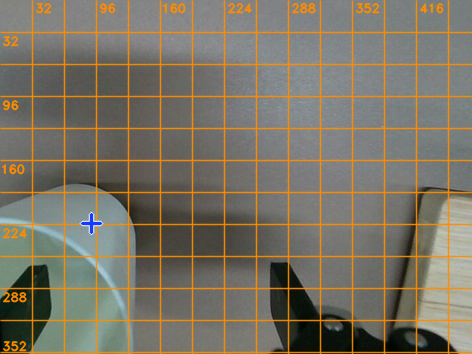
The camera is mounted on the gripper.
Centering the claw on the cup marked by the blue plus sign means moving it two centimetres left and three centimetres up.
